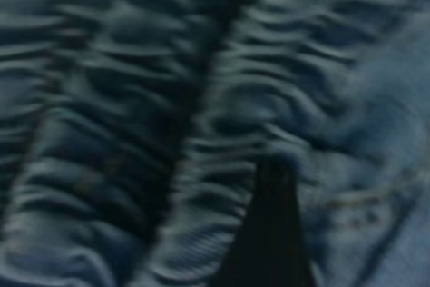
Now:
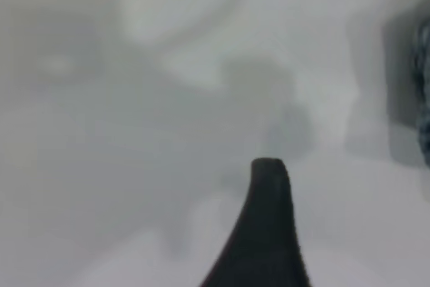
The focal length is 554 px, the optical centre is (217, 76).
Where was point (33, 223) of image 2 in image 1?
out of view
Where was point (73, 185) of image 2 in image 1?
out of view
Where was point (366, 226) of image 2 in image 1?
out of view
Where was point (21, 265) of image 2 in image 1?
out of view
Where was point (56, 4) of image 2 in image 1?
out of view
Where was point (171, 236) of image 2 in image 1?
out of view
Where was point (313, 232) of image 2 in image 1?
out of view
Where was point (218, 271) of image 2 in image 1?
on the gripper
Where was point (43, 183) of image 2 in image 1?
out of view
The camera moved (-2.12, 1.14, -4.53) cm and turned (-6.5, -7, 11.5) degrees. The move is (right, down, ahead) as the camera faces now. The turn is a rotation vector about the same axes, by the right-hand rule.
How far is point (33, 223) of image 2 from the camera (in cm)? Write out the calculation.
Match in image 1: out of view, so can't triangulate
Estimated depth: about 20.5 cm
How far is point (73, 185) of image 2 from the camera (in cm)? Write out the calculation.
Match in image 1: out of view, so can't triangulate
Estimated depth: about 20.7 cm
